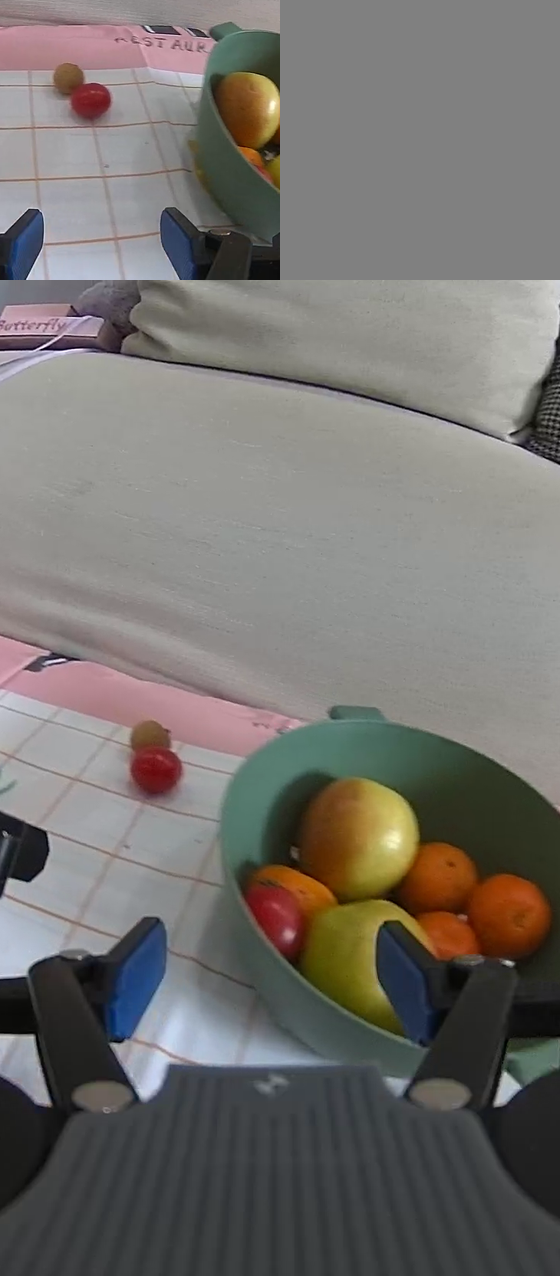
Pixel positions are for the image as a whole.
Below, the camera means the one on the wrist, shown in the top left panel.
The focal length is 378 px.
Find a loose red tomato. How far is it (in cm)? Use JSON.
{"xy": [90, 101], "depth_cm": 29.5}
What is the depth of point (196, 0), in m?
0.45
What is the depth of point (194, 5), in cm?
45.3
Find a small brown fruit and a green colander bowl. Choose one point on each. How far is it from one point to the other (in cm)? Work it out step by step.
Small brown fruit: pixel (68, 78), depth ≈ 31.1 cm
Green colander bowl: pixel (230, 194), depth ≈ 23.6 cm
Gap across the image ≈ 14.0 cm
Depth gap = 31.1 − 23.6 = 7.5 cm
Total distance = √(gap across the image² + depth gap²) = √(14.0² + 7.5²) = 15.9 cm
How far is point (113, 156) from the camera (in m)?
0.29
